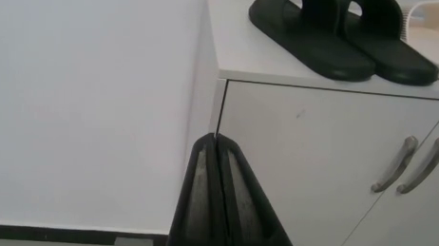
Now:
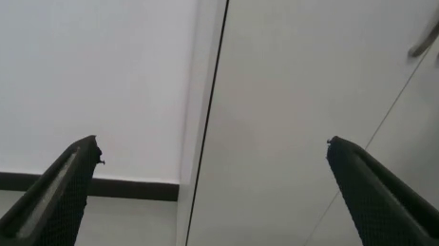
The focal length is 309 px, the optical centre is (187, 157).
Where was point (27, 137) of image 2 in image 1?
[33, 197]
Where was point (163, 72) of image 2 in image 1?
[160, 148]
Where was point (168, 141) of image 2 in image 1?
[165, 200]
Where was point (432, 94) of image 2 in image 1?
[394, 213]
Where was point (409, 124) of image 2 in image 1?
[375, 232]
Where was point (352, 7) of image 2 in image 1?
[320, 163]
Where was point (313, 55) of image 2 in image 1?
[288, 193]
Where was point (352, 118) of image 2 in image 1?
[324, 229]
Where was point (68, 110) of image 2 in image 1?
[72, 177]
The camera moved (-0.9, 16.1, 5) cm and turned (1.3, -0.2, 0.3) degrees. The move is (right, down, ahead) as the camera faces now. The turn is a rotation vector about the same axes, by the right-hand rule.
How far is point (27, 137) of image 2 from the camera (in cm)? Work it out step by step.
Same point in image 1: (33, 197)
Lens distortion: small
Corrected for the turn = (33, 197) rotated by (-1.3, 0.2, -0.3) degrees = (34, 205)
Shift in y = 205 - 137 = 68 px
Pixels from centre = 205 - 157 = 48 px
Depth = (focal length * move down - pixels from centre * move ahead) / shift = (309 * 16.1 - 48 * 5) / 68 = (4974.9 - 240) / 68 = 4734.9 / 68 = 69.6 cm
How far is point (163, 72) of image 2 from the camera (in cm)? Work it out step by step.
Same point in image 1: (160, 148)
Lens distortion: small
Corrected for the turn = (160, 148) rotated by (-1.3, 0.2, -0.3) degrees = (161, 155)
Shift in y = 155 - 72 = 83 px
Pixels from centre = 155 - 157 = -2 px
Depth = (focal length * move down - pixels from centre * move ahead) / shift = (309 * 16.1 - (-2) * 5) / 83 = (4974.9 - (-10)) / 83 = 4984.9 / 83 = 60.1 cm
